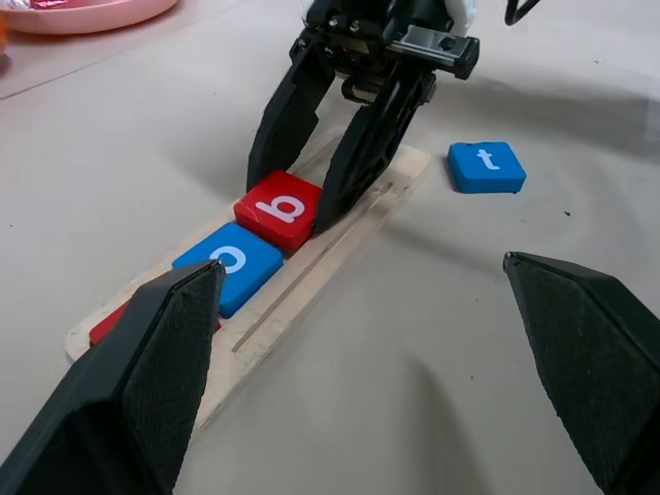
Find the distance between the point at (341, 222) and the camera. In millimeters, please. 172 mm
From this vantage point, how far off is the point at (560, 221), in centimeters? 18.0 cm
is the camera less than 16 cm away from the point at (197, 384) yes
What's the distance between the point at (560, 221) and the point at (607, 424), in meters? 0.133 m
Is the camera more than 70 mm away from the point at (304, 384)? yes
